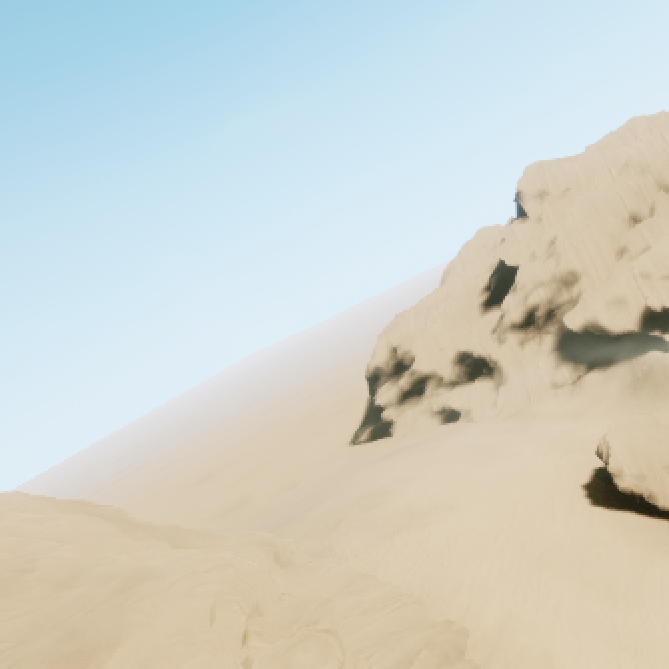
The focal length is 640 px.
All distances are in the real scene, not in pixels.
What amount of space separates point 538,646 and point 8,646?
21.8m

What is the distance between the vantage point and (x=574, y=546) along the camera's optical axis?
3606 cm

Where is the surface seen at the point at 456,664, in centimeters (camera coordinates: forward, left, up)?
(2887, -561, -1439)

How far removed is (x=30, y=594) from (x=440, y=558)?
2385 cm

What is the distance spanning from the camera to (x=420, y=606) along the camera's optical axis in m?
35.0

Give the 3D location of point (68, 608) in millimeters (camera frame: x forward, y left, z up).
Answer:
(22289, 7974, -8412)

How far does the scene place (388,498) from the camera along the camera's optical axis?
175 ft

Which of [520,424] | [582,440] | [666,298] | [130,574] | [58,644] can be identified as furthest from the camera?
[520,424]

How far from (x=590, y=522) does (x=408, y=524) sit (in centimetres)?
1303

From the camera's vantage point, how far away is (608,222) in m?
74.1

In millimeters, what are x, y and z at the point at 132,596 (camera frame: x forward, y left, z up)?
(22441, 6141, -8235)

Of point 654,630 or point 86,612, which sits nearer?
point 86,612

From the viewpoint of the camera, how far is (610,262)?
74.2 metres

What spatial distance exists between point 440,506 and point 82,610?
29.9 meters

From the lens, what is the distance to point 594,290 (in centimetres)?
7312

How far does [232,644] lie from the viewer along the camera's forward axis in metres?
21.3

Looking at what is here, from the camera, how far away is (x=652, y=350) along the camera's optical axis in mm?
61953

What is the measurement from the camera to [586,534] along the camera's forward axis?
36961 millimetres

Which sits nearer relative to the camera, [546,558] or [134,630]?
[134,630]

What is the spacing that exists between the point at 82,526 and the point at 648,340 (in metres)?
54.8

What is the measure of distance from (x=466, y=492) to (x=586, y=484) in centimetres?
901

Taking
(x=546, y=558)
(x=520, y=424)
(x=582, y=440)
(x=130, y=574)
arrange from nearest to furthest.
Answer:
(x=130, y=574) < (x=546, y=558) < (x=582, y=440) < (x=520, y=424)

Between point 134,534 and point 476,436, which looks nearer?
point 134,534
